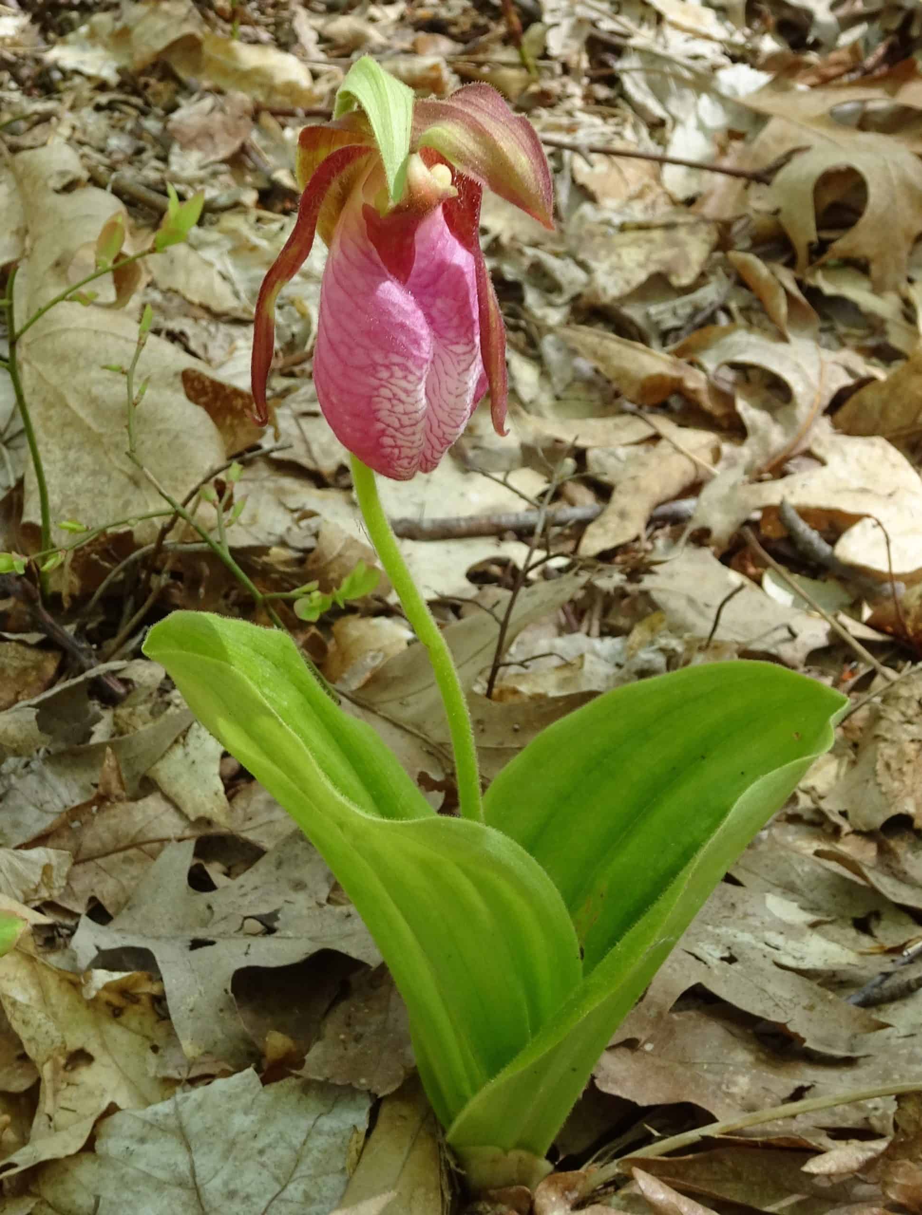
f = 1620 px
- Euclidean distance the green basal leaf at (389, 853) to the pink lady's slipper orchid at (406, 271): 9.9 centimeters.
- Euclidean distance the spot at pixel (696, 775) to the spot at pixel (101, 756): 16.1 centimeters.
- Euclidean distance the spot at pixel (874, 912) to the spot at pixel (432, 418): 19.5 centimeters.
